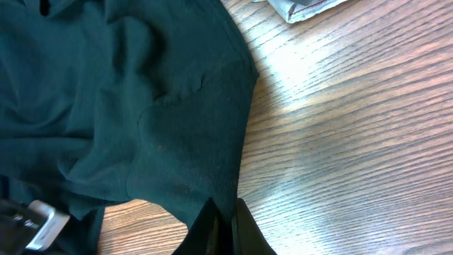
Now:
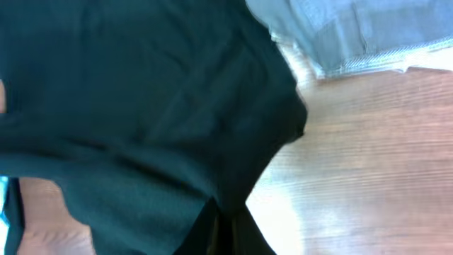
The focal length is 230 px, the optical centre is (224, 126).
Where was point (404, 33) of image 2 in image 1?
out of view
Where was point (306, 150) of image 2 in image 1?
[303, 138]
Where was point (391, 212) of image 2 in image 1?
out of view
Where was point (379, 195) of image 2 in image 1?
[435, 183]
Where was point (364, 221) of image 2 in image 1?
[422, 230]
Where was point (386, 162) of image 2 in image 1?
[433, 128]
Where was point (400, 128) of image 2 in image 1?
[443, 69]
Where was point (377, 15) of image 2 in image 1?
out of view
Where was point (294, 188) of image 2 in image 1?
[300, 198]
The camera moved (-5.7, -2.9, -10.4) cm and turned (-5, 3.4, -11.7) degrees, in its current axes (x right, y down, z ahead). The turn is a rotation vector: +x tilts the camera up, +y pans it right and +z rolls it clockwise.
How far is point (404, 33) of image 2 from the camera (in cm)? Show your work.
Same point in image 1: out of view, so can't triangulate
Depth by eye ~ 20.0 cm
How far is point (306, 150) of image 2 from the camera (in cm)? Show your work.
Same point in image 1: (303, 138)
Lens distortion: small
Corrected for the turn = (303, 138) rotated by (5, -3.4, 11.7) degrees = (286, 132)
Shift in x = 286 - 306 = -20 px
Pixels from centre = 286 - 224 = 62 px
Depth = (focal length * move right - pixels from centre * move ahead) / shift = (230 * (-5.7) - 62 * (-10.4)) / (-20) = (-1311 - (-644.8)) / (-20) = -666.2 / (-20) = 33.3 cm
